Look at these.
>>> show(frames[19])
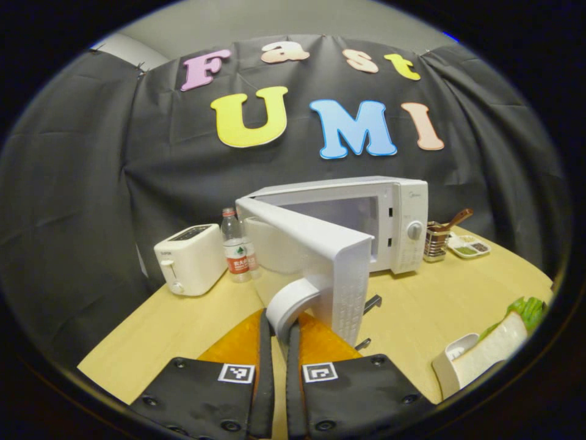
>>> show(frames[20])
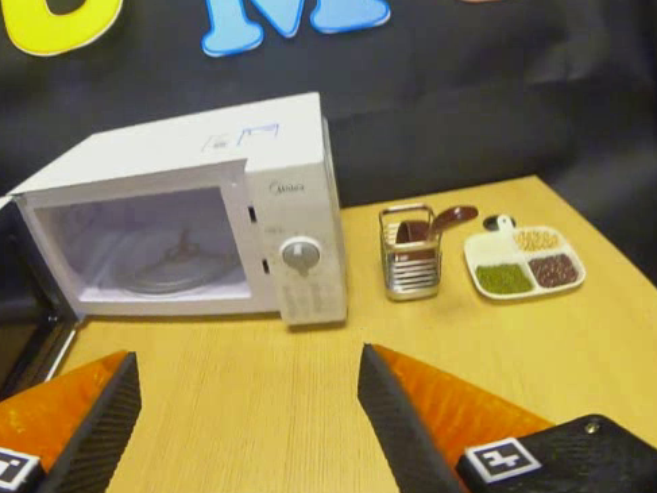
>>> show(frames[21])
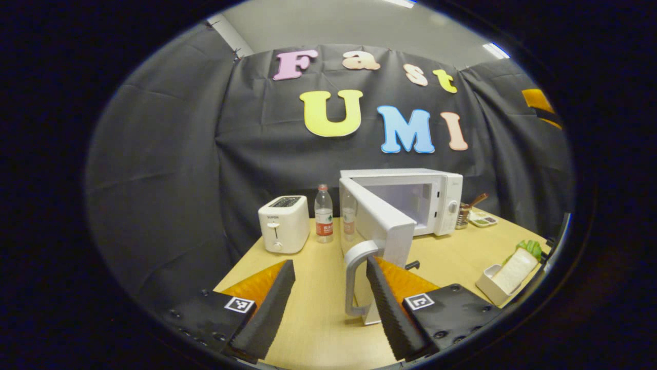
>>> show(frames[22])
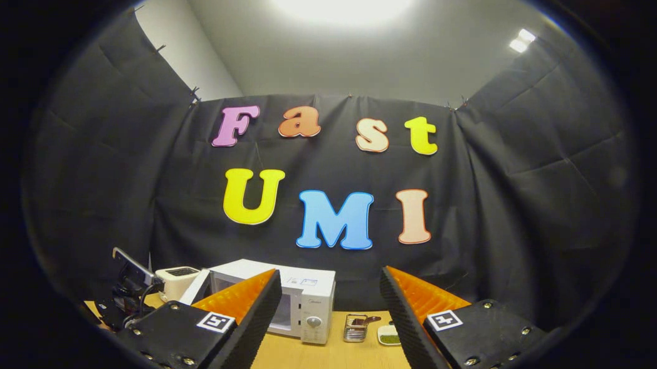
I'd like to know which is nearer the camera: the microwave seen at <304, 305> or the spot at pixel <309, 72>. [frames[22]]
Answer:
the microwave seen at <304, 305>
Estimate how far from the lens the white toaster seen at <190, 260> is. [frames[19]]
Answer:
about 45.7 centimetres
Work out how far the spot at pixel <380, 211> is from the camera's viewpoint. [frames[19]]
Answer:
about 43.1 centimetres
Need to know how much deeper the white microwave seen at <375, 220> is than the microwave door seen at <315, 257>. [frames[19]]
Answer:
about 33.6 centimetres
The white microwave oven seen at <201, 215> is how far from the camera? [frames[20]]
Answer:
about 56.7 centimetres
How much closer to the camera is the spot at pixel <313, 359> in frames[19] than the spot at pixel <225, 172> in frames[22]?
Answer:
89.2 centimetres
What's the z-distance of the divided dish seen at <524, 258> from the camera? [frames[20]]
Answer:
about 56.0 centimetres
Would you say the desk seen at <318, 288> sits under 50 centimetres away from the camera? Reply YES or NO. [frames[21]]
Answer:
YES
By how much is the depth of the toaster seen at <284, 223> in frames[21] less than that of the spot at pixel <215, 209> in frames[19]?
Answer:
29.8 centimetres
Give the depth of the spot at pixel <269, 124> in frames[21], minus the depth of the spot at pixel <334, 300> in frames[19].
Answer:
68.3 centimetres
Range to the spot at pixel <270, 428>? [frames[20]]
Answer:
about 39.4 centimetres
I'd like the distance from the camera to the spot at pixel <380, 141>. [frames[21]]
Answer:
about 85.6 centimetres
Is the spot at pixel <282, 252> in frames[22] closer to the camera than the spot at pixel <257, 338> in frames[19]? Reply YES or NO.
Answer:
NO
